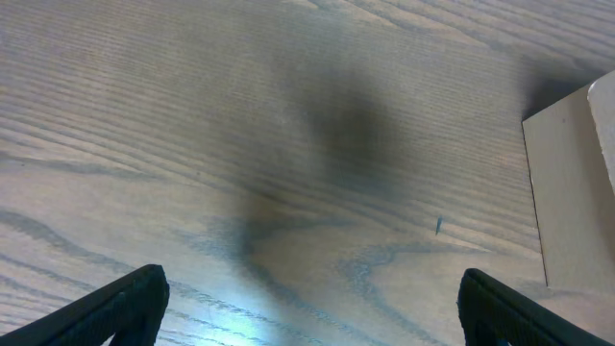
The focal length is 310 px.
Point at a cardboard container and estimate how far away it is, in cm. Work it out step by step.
Pixel: (569, 131)
Opposite edges: (568, 95), (568, 288)
Size in pixels = 288 - 95 = 193 px
Real size ≈ 13.3 cm
Depth = focal length · real size / size in pixels = 310 · 13.3 / 193 = 21.4 cm
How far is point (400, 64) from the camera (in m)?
0.27
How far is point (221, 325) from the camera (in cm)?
21.0
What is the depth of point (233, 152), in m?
0.24
